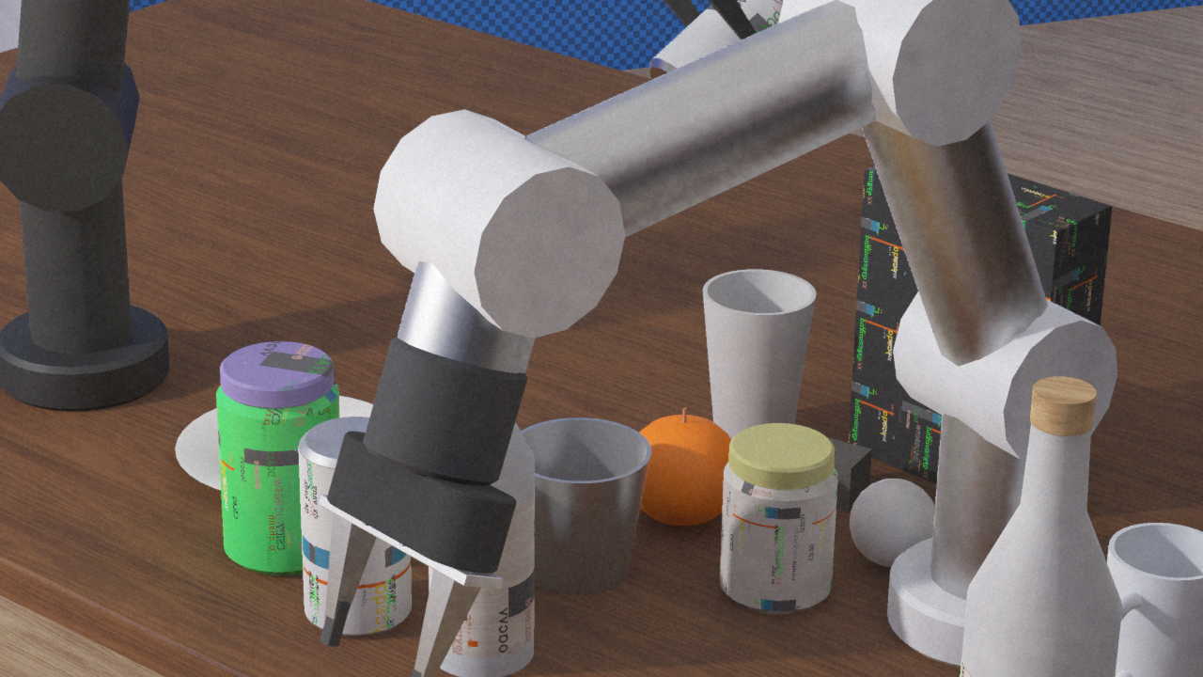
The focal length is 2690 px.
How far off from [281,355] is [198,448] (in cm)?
17.7

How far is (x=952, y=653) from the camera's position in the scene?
161.7 cm

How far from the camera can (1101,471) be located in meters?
1.859

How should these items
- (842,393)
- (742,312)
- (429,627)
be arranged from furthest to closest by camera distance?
(842,393) → (742,312) → (429,627)

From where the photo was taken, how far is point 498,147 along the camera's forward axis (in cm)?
134.6

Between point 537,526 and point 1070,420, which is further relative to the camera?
point 537,526

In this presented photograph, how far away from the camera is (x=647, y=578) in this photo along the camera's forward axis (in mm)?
1715

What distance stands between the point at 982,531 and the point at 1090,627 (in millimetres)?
307

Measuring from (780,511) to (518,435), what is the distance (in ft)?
0.592

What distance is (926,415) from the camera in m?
1.824

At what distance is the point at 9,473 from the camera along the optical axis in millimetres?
1833

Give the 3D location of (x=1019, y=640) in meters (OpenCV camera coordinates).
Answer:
(0.202, 0.146, 1.301)

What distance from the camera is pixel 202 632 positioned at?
5.407 feet

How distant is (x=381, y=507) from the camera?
1376 mm

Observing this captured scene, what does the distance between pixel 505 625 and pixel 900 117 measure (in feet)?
1.321

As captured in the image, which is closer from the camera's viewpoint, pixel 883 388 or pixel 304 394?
pixel 304 394

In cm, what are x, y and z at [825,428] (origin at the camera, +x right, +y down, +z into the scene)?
(15.9, 6.4, 191.3)

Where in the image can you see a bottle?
(1047, 559)
